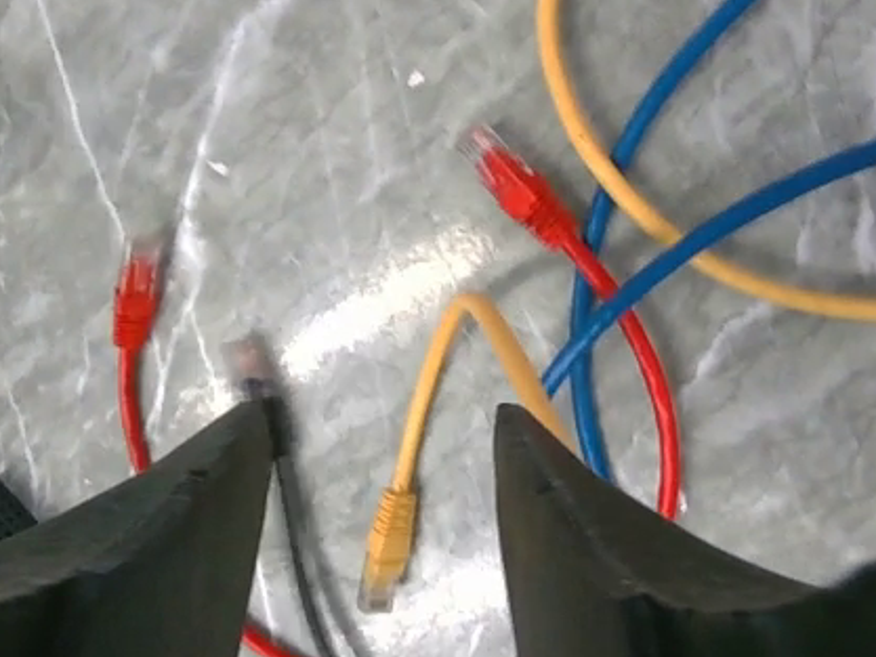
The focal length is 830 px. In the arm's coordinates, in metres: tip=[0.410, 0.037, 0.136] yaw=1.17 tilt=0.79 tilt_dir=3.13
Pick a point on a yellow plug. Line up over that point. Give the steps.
Yellow plug: at (393, 527)
Spot straight below the gripper: (533, 323)
Offset right in the picture ≈ -0.043 m
Offset up in the picture ≈ -0.070 m
Picture right, in the arm's axes = (cos(yaw), sin(yaw)) = (cos(1.17), sin(1.17)) = (0.390, 0.921)
Picture up, in the arm's axes = (-sin(yaw), cos(yaw)) = (-0.921, 0.390)
Move = offset right · picture right + offset up · picture up = -0.043 · (0.390, 0.921) + (-0.070) · (-0.921, 0.390) = (0.048, -0.067) m
Target = tip + move = (0.410, 0.037) + (0.048, -0.067) = (0.458, -0.030) m
Length of the move = √(0.048² + (-0.067)²) = 0.082 m
Lined up to begin with (within 0.02 m)? 0.082 ≥ 0.02, so no
